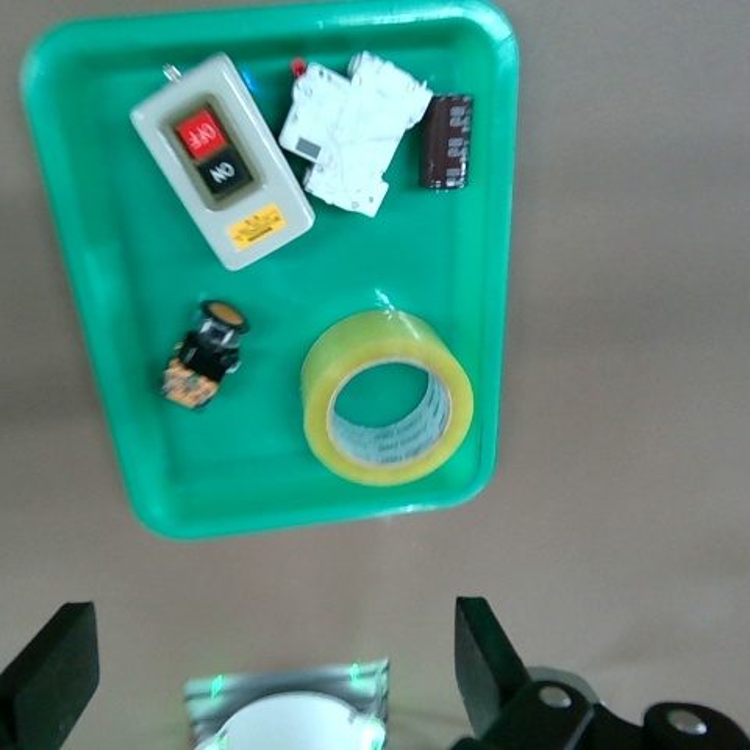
- Does dragging the green tray at column 227, row 469 leftward take it away from the middle of the image?
- Yes
- Is 'go right' good advice for getting the gripper to the tape, judging by the camera view?
- Yes
- Would it be wrong to say the part of the green tray at column 227, row 469 is in the left half of the picture?
- No
